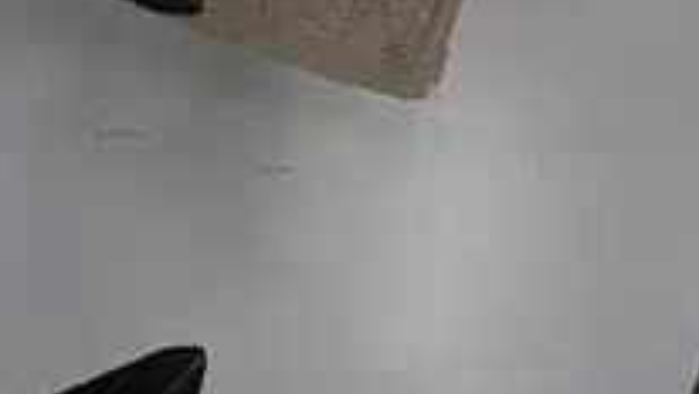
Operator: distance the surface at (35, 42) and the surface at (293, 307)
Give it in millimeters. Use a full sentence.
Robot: Measured in 3D, the distance from the surface at (35, 42) to the surface at (293, 307) is 121 mm.
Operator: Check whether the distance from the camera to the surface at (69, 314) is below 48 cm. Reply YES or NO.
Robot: YES
